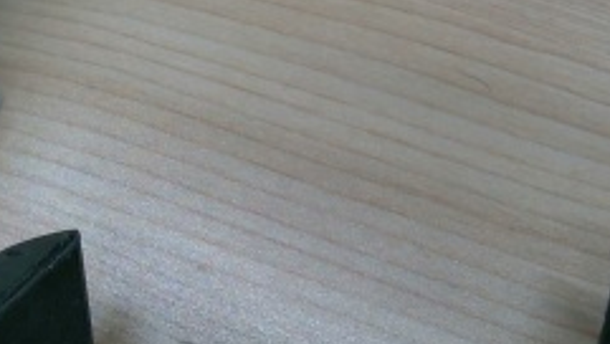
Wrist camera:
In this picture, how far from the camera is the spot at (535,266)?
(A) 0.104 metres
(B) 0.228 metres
A
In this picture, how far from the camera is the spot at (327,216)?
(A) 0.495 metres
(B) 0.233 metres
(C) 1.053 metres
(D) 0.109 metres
D
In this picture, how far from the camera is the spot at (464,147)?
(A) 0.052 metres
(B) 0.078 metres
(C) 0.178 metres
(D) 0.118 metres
D
